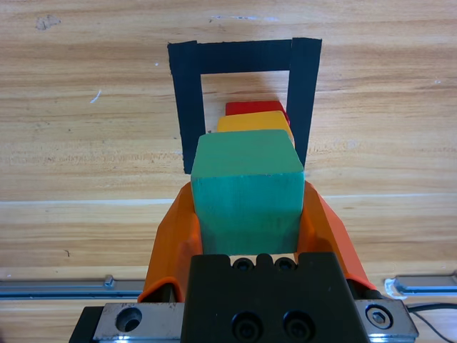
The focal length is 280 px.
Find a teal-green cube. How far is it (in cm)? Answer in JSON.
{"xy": [248, 175], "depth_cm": 10.4}
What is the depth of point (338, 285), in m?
0.071
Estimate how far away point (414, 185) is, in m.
0.246
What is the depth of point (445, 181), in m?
0.244
